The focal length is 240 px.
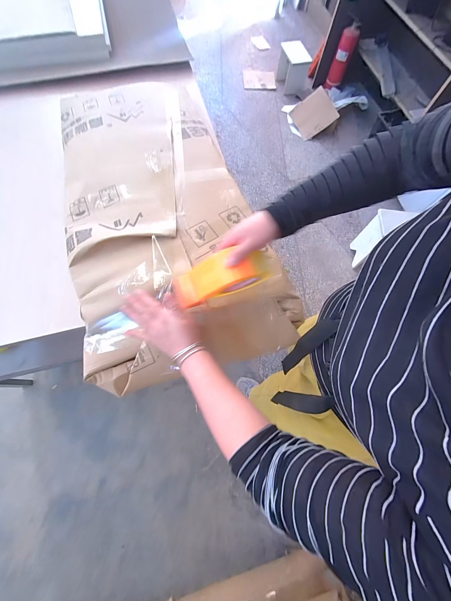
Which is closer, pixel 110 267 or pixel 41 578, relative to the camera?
pixel 110 267

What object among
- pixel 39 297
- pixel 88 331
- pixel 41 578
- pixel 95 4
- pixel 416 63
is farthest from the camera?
pixel 416 63

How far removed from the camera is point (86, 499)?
40.61 inches

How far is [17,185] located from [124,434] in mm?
1077

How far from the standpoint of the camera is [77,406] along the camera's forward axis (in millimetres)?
1157

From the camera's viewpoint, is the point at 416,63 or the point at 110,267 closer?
the point at 110,267

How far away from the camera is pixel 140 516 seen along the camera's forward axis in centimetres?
101.8

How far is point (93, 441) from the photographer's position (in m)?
1.109

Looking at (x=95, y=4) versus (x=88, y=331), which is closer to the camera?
(x=88, y=331)

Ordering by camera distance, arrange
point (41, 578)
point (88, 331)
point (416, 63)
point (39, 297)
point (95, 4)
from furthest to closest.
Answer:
1. point (416, 63)
2. point (95, 4)
3. point (41, 578)
4. point (39, 297)
5. point (88, 331)

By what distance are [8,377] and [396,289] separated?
1310 mm

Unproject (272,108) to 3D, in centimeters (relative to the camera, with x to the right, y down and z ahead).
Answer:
(39.4, -159.6, 198.9)

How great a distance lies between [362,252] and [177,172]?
120.7 centimetres

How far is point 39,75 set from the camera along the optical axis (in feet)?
2.540

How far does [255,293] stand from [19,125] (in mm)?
870

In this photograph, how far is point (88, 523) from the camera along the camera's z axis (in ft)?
3.299

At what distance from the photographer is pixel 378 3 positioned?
5.074 feet

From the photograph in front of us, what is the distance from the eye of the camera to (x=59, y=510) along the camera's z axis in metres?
1.005

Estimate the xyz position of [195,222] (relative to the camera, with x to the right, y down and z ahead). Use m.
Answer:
(-0.071, -0.185, 0.572)

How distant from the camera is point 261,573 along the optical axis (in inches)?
33.58

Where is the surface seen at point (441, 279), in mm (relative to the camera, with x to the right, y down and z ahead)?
(174, -17, 194)

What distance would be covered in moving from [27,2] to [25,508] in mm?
2327

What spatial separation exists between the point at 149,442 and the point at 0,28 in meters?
2.186
